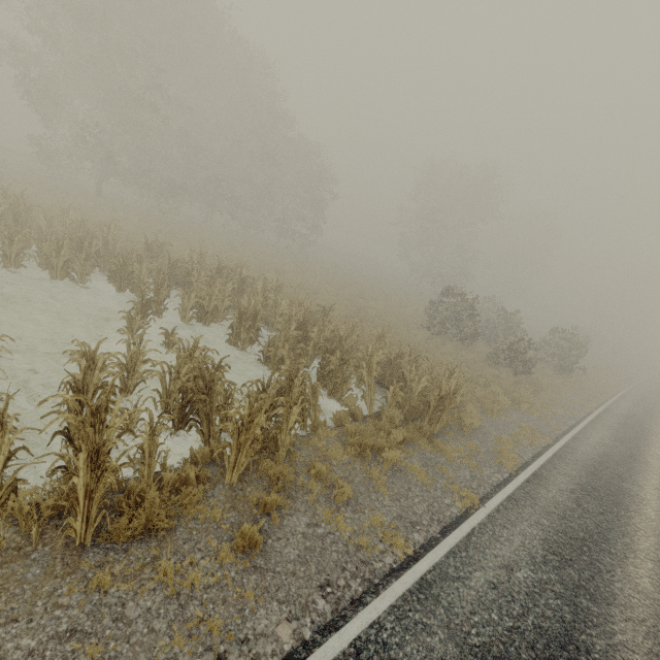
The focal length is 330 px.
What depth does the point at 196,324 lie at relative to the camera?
12.5 metres

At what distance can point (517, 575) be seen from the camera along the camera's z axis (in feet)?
18.7

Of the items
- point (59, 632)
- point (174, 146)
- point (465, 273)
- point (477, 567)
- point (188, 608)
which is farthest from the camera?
point (465, 273)

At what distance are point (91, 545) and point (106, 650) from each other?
1229mm

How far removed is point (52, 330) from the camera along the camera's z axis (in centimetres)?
952

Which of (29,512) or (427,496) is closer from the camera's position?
(29,512)

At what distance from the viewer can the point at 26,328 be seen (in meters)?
9.21

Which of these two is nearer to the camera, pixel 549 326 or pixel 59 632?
pixel 59 632

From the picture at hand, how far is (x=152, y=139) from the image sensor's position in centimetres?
2584

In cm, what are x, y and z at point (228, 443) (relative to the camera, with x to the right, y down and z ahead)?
(-167, 187, 542)

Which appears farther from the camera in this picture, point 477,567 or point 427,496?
point 427,496

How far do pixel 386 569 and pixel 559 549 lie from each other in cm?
410

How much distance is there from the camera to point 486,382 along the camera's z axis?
54.7ft

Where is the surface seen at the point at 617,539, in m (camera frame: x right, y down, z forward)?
(6.61, 4.83, 7.59)

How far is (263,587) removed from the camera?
4352 millimetres

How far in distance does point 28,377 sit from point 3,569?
17.4ft

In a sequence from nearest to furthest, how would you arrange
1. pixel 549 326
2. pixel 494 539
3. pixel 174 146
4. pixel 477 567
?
pixel 477 567 → pixel 494 539 → pixel 174 146 → pixel 549 326

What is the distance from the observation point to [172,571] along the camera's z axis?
4.06 m

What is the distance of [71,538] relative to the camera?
415 centimetres

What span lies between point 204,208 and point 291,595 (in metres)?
32.1
